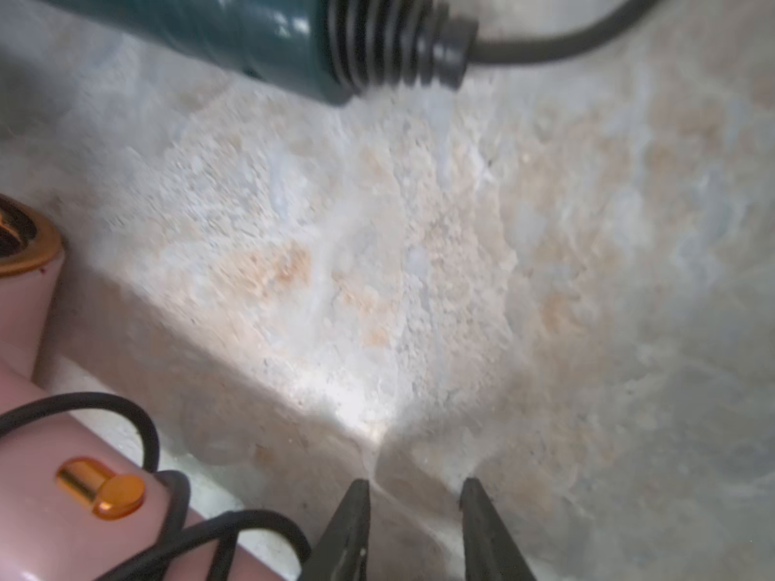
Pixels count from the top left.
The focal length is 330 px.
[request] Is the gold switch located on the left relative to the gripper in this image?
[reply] yes
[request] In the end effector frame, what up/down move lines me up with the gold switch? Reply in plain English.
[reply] Shift 6 millimetres up to line up.
